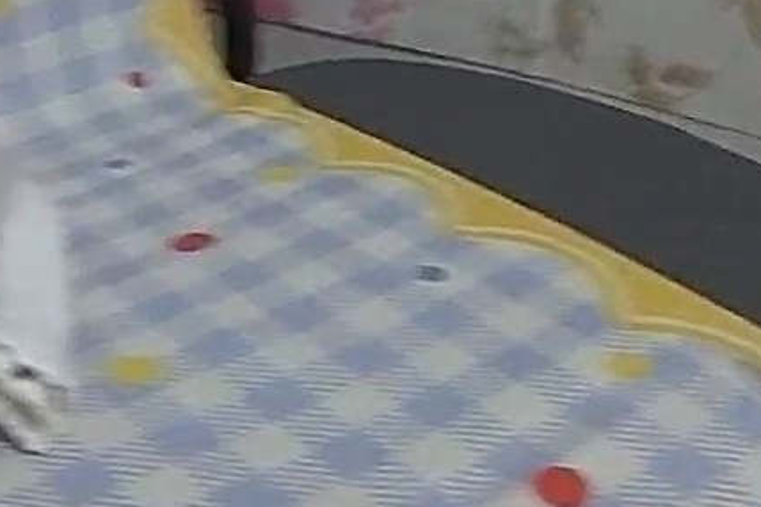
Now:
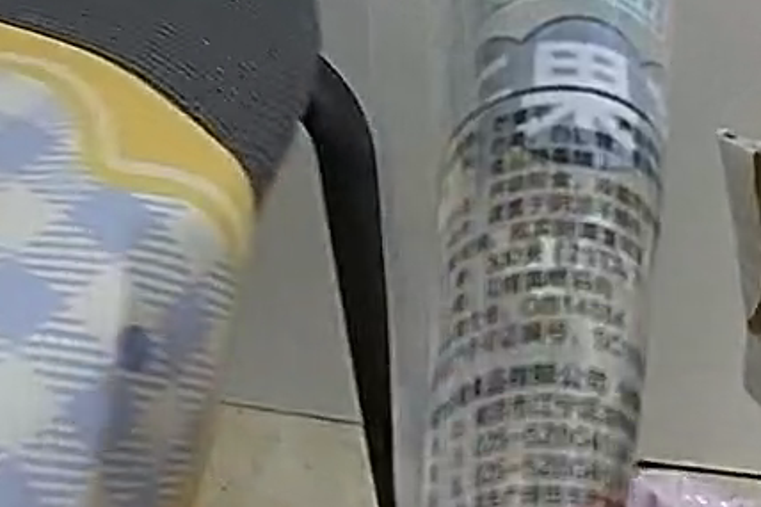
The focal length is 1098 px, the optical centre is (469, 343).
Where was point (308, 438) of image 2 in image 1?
out of view
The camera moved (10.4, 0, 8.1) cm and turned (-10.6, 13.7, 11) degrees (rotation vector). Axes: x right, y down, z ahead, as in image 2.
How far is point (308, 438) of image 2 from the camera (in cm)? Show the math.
Match in image 1: out of view, so can't triangulate
Estimated depth ≈ 79.2 cm
